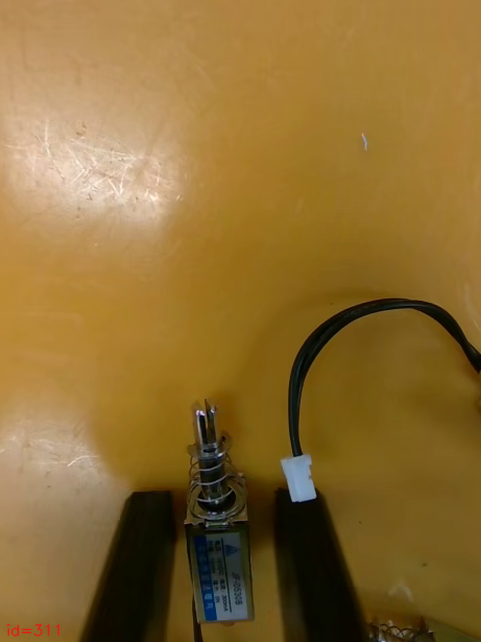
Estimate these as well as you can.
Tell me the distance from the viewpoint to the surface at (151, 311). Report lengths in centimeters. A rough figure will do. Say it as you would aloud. nine centimetres
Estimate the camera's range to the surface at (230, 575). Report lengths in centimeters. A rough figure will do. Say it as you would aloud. ten centimetres
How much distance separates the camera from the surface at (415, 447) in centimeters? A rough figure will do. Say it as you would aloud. ten centimetres
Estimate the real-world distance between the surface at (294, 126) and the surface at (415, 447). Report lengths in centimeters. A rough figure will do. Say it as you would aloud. eight centimetres
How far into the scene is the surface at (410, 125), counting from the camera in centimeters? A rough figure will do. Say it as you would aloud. eight centimetres
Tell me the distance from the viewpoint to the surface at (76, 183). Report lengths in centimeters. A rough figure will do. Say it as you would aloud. eight centimetres
